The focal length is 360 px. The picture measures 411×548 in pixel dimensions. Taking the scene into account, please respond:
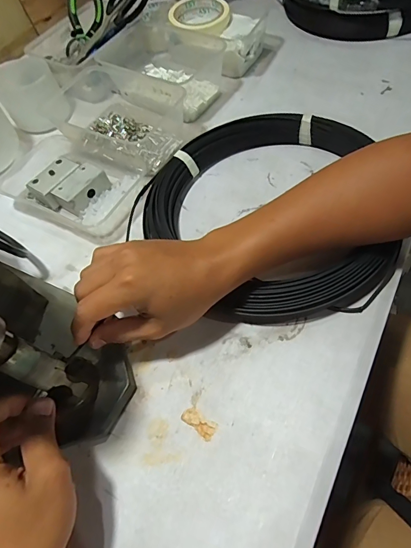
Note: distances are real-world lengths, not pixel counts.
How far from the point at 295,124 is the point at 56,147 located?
33.5 centimetres

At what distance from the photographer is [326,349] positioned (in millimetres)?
334

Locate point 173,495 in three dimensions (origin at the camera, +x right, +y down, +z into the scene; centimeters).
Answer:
(-2.4, 17.8, 30.2)

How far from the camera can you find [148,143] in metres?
0.527

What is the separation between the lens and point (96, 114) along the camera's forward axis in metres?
0.592

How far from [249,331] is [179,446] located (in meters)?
0.120

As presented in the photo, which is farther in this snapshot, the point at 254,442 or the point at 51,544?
the point at 254,442

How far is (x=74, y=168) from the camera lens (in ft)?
1.606

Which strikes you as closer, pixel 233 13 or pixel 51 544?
pixel 51 544

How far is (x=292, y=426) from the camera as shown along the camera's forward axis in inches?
12.09

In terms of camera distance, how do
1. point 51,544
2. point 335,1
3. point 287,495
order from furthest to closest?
point 335,1 > point 287,495 > point 51,544

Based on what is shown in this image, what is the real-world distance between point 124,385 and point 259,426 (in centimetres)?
12.9

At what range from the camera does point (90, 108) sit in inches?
23.70

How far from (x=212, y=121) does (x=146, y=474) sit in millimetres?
457

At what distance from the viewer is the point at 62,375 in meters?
0.299

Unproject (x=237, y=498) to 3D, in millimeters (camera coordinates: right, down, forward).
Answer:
(27, 177, 290)

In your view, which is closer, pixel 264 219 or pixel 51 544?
pixel 51 544

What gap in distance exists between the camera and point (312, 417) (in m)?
0.307

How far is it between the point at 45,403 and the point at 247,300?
0.611ft

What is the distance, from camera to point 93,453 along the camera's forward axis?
1.106 ft

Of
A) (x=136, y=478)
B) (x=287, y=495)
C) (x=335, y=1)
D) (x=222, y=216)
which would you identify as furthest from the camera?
(x=335, y=1)

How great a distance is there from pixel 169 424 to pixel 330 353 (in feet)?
0.525

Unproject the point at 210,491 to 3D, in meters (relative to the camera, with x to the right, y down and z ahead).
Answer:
(0.006, 0.175, 0.298)
